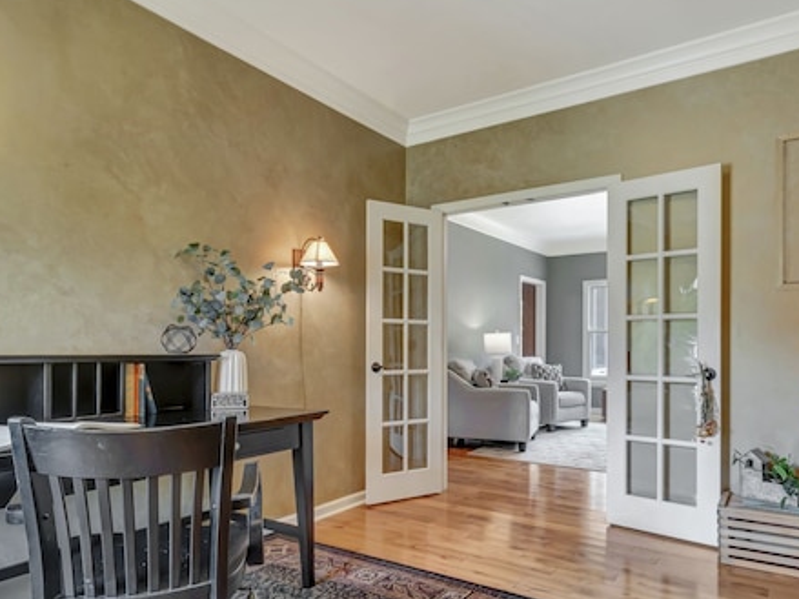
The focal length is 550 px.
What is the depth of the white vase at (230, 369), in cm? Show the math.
Opposite edges: (232, 349), (232, 393)
Actual size: about 19.1 cm
Apparent size = 393 - 349 = 44 px
Distance = focal length * actual size / apparent size = 550 * 19.1 / 44 = 238.8 cm
